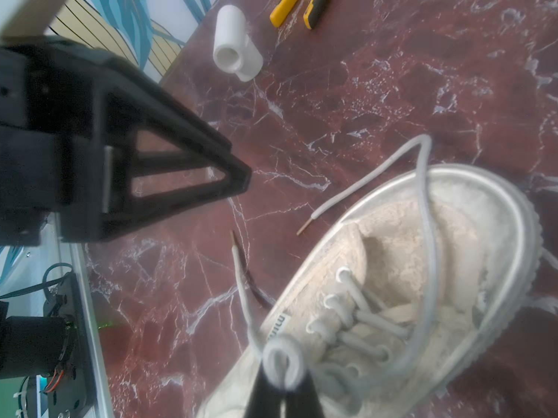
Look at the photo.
Q: If I drag the marble straight toward the shoe, which way does it move in the image, left or right?
A: left
Q: Would the claim 'the marble sits to the left of the shoe from the camera's view' be a mistake?
A: yes
Q: If the screen darkens row by row starting at the top, which of the shoe or the marble goes dark first?
A: the marble
